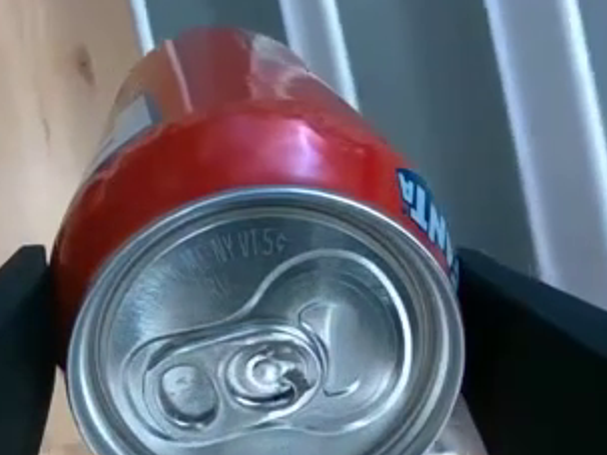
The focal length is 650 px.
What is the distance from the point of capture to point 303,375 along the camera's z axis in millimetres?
93

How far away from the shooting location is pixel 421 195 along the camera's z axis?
0.321 ft

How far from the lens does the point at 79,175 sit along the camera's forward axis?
0.338 m

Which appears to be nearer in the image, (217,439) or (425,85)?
(217,439)

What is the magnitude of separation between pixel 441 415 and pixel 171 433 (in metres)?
0.038

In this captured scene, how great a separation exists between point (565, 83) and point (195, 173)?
22.2 cm

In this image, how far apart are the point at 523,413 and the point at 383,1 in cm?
22.9

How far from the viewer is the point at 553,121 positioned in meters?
0.279

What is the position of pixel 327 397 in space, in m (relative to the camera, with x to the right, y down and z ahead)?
(0.003, 0.024, 0.095)

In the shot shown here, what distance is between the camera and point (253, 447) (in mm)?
95

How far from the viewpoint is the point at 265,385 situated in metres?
0.092

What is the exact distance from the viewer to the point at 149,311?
0.283 feet

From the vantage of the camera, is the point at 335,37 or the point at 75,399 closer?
the point at 75,399

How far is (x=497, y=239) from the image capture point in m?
0.301

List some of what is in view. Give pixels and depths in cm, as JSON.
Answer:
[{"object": "red can", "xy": [263, 267], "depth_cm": 8.8}]

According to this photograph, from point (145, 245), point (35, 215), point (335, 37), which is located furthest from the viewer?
point (35, 215)

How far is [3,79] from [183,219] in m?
0.293

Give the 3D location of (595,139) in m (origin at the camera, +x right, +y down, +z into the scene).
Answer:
(0.110, -0.034, 0.265)
